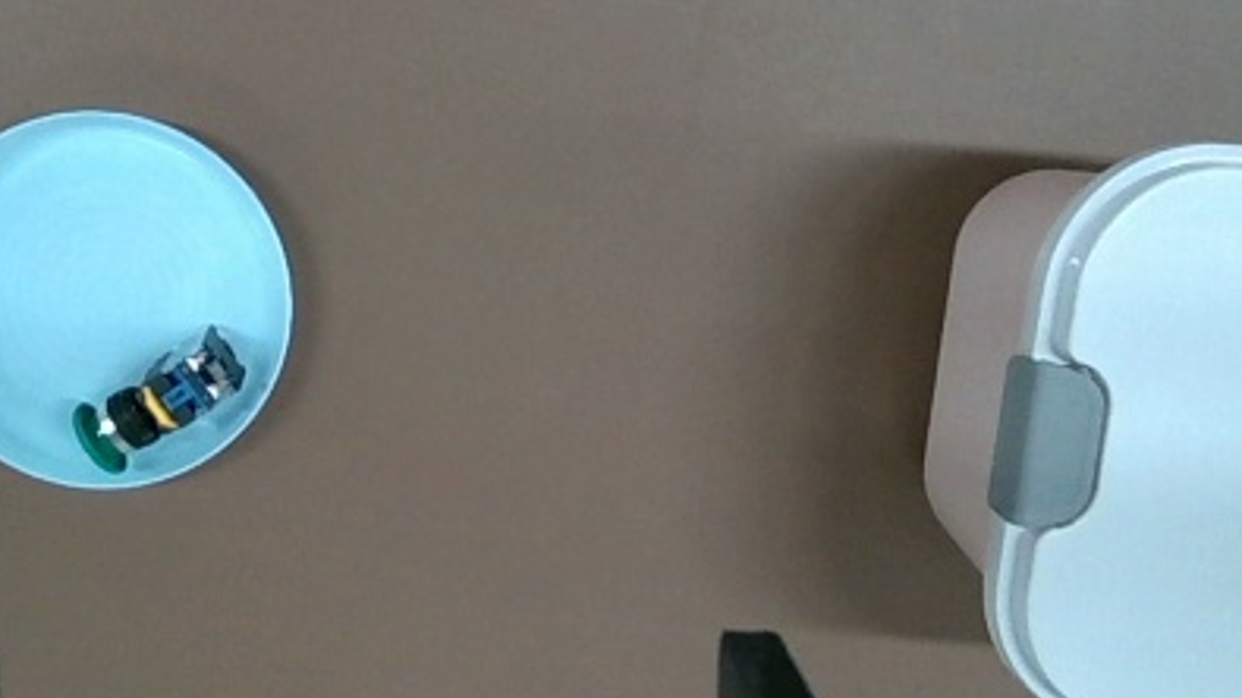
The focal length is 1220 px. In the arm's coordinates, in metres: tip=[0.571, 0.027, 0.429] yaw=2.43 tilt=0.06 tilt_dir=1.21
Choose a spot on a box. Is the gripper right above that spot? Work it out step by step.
Box: at (1237, 441)
Where the gripper would land: (405, 202)
Error right in the image ≈ 0.313 m
Error up in the image ≈ -0.076 m
Image right, in the arm's axes = (cos(yaw), sin(yaw)) = (cos(2.43), sin(2.43)) = (-0.757, 0.653)
Image up, in the arm's axes = (-sin(yaw), cos(yaw)) = (-0.653, -0.757)
Move = error right · image right + error up · image up = 0.313 · (-0.757, 0.653) + (-0.076) · (-0.653, -0.757) = (-0.187, 0.262) m
New position = tip + move = (0.571, 0.027) + (-0.187, 0.262) = (0.384, 0.289) m
Distance to move = √((-0.187)² + 0.262²) = 0.322 m
Lined up (within 0.02 m)? 0.322 ≥ 0.02, so no
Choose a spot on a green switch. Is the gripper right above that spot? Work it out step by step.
Green switch: at (161, 394)
Where the gripper would land: (405, 202)
Error right in the image ≈ -0.117 m
Error up in the image ≈ -0.082 m
Image right, in the arm's axes = (cos(yaw), sin(yaw)) = (cos(2.43), sin(2.43)) = (-0.757, 0.653)
Image up, in the arm's axes = (-sin(yaw), cos(yaw)) = (-0.653, -0.757)
Move = error right · image right + error up · image up = -0.117 · (-0.757, 0.653) + (-0.082) · (-0.653, -0.757) = (0.142, -0.014) m
New position = tip + move = (0.571, 0.027) + (0.142, -0.014) = (0.713, 0.013) m
Distance to move = √(0.142² + (-0.014)²) = 0.143 m
Lined up (within 0.02 m)? 0.143 ≥ 0.02, so no
